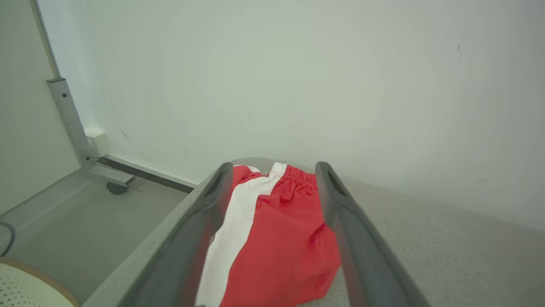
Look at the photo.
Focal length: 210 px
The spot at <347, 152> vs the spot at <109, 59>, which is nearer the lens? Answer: the spot at <347, 152>
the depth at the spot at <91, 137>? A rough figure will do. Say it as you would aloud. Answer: seventy-four centimetres
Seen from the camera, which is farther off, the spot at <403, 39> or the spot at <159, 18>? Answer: the spot at <159, 18>
